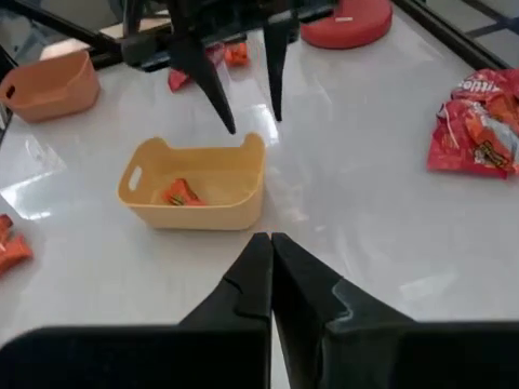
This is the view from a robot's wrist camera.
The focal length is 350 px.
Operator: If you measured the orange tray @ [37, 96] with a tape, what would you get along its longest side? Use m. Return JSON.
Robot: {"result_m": 0.163}
